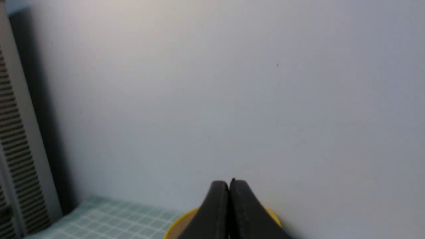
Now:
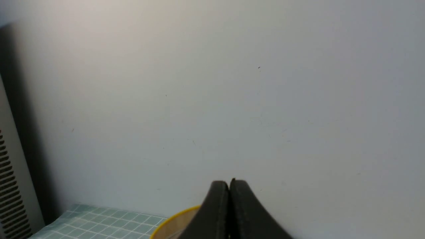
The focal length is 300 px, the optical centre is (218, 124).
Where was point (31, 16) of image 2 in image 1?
out of view
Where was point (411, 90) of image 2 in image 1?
out of view
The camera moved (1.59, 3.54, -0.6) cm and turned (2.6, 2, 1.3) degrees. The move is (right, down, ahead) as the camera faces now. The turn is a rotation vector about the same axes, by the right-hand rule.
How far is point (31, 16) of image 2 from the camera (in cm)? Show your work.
In image 1: out of view, so can't triangulate
Depth by eye ≈ 85.7 cm
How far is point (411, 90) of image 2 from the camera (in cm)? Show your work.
In image 1: out of view, so can't triangulate
Depth by eye ≈ 50.3 cm
